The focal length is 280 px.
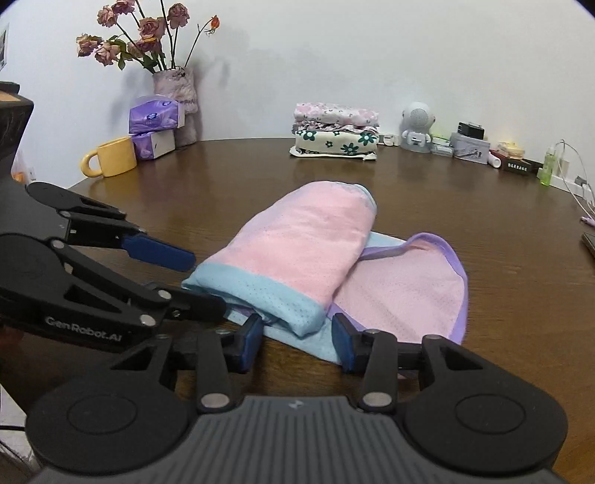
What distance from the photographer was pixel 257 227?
0.204 m

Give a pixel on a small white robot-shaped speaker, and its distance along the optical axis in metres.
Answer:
(416, 127), 0.617 metres

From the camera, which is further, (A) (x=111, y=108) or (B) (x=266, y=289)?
(A) (x=111, y=108)

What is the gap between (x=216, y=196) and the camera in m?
0.373

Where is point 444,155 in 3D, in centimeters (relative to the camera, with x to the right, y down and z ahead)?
(38.2, -24.8, 62.1)

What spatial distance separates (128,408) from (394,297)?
0.184 m

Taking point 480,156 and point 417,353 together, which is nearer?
point 417,353

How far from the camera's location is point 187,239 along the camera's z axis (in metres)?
0.274

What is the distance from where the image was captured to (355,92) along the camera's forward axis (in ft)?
2.150

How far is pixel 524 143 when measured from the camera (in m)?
0.588

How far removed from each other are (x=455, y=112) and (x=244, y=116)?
2.013 ft

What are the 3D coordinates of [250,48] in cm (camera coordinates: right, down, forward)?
(-13.4, -57.8, 63.1)

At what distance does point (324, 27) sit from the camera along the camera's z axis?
56.7cm

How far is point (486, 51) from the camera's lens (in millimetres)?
483

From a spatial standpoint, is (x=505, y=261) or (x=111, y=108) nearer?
(x=505, y=261)

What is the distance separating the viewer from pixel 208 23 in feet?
1.671

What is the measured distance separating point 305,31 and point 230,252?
0.721 m

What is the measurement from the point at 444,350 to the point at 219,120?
86.4cm

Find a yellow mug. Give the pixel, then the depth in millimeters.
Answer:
[110,158], 508 millimeters
